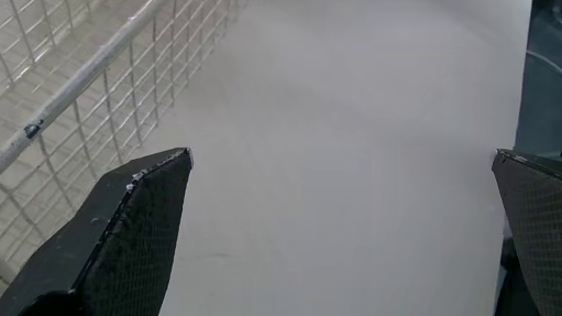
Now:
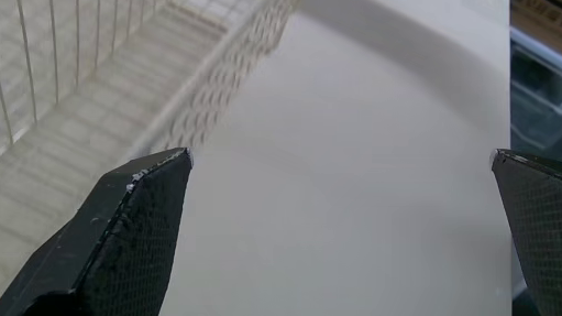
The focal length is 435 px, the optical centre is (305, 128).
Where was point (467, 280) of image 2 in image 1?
[459, 200]
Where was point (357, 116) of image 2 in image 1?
[360, 44]
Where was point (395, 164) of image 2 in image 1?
[395, 91]
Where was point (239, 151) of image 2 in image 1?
[237, 76]
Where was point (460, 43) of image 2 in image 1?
out of view
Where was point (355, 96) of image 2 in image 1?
[359, 25]
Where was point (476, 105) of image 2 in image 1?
[490, 34]
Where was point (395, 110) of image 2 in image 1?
[400, 39]
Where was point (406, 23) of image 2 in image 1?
out of view
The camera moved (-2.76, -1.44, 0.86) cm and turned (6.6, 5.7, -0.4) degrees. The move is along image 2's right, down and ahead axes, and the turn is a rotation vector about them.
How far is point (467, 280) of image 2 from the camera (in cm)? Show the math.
In image 1: (459, 200)
Lens distortion: small
Corrected for the turn = (459, 200) rotated by (-6.6, -5.7, 0.4) degrees = (414, 251)
Parallax in x = 414 - 467 = -53 px
Pixels from centre = 414 - 305 = 109 px
Depth = (focal length * move right - pixels from centre * move ahead) / parallax = (435 * (-2.76) - 109 * 0.86) / (-53) = (-1200.6 - 93.74) / (-53) = -1294.34 / (-53) = 24.4 cm
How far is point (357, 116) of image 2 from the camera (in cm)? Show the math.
In image 1: (360, 44)
Lens distortion: small
Corrected for the turn = (360, 44) rotated by (-6.6, -5.7, 0.4) degrees = (316, 96)
Parallax in x = 316 - 357 = -41 px
Pixels from centre = 316 - 305 = 11 px
Depth = (focal length * move right - pixels from centre * move ahead) / parallax = (435 * (-2.76) - 11 * 0.86) / (-41) = (-1200.6 - 9.46) / (-41) = -1210.06 / (-41) = 29.5 cm
